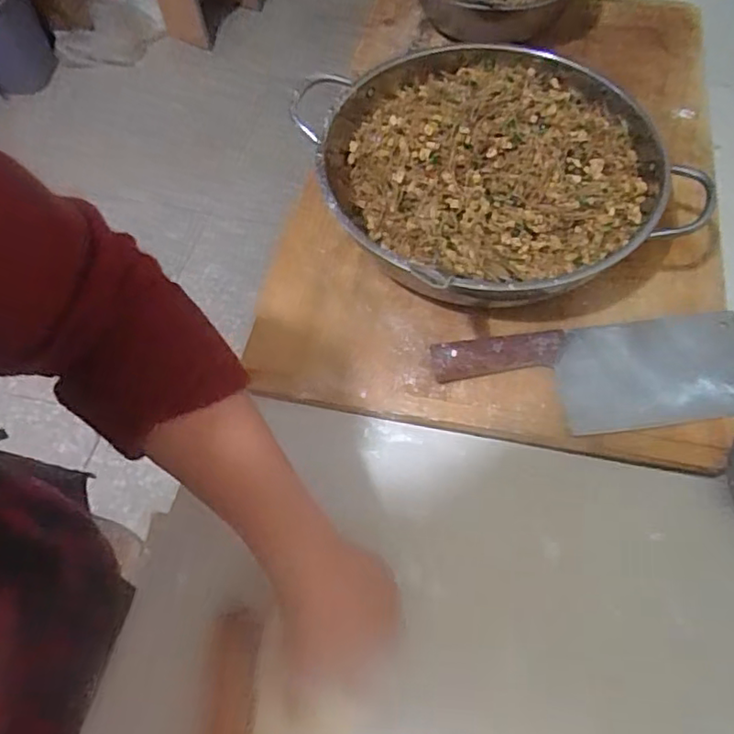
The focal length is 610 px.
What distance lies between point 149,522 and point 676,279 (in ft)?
3.743

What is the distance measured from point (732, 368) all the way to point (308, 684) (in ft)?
1.342

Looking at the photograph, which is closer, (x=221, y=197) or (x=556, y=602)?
(x=556, y=602)

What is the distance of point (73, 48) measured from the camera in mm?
2147

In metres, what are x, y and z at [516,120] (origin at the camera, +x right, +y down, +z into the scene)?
(0.149, -0.246, 0.581)

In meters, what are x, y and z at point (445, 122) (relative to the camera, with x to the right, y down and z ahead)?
(0.079, -0.247, 0.594)

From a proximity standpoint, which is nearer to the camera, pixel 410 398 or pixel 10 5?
pixel 410 398

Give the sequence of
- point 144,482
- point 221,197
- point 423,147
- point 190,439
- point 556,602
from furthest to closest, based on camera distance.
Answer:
point 221,197 → point 144,482 → point 423,147 → point 556,602 → point 190,439

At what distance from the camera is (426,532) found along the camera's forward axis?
510mm

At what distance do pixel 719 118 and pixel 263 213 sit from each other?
4.087ft

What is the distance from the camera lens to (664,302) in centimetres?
59.3

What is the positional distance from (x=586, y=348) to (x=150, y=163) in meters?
1.854

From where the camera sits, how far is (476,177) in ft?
1.925

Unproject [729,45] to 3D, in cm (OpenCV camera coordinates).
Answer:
(51.2, -45.5, 78.6)

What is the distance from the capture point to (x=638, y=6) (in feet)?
2.562

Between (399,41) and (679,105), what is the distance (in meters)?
0.387

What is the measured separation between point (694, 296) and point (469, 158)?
271mm

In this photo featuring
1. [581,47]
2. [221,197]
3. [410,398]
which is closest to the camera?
[410,398]

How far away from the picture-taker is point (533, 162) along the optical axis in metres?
0.575

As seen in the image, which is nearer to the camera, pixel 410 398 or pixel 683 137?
pixel 410 398

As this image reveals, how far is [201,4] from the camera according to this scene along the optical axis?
208.4cm

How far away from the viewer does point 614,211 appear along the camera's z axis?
0.555 metres

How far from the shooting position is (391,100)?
65.1cm
